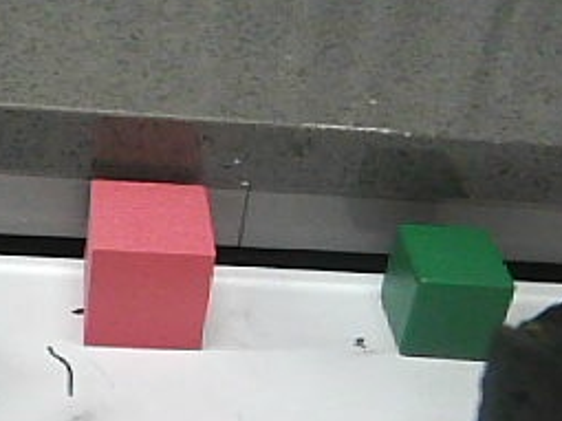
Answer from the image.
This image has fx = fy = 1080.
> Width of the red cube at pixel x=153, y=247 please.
60 millimetres
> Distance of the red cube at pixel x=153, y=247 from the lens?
509 millimetres
